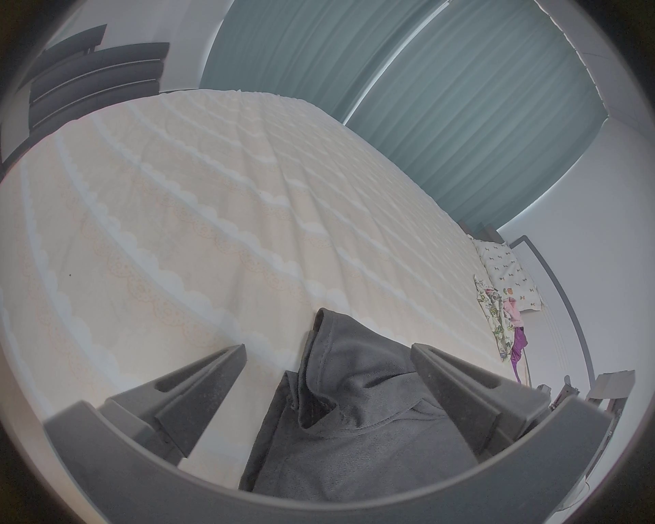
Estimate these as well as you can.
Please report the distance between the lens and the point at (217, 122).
263 millimeters
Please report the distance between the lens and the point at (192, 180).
168 millimeters
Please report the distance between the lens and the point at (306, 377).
121 millimeters
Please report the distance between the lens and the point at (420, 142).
1147 millimeters
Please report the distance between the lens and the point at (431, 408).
152 millimeters
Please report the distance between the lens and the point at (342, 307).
186 millimeters
